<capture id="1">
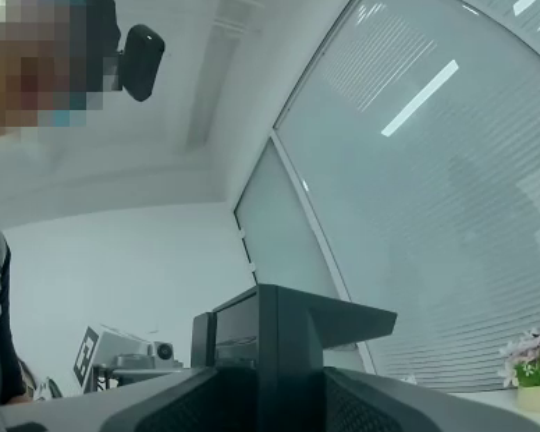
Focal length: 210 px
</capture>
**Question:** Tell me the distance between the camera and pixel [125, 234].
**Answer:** 1.62 metres

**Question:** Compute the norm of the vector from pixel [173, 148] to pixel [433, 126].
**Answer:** 2.48 metres

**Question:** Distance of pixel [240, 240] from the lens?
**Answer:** 1.94 metres

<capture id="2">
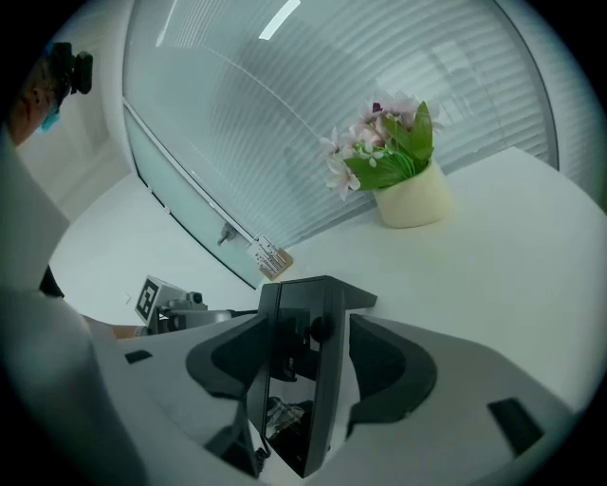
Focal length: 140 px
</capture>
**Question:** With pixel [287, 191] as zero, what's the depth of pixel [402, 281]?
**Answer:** -0.28 metres

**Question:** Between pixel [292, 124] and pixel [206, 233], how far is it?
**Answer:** 1.06 metres

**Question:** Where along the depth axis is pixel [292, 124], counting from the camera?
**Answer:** 0.30 metres

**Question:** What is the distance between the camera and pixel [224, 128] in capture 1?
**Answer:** 2.11 metres

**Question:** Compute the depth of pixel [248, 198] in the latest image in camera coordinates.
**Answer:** 0.54 metres

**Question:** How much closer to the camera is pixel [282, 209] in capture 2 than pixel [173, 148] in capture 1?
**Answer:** 1.86 metres

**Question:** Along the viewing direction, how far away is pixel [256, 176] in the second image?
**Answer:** 0.45 metres

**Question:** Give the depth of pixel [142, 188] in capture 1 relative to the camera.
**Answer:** 1.99 metres

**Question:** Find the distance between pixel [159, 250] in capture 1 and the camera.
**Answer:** 1.64 metres

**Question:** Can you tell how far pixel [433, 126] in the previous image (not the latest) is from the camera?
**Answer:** 0.60 metres

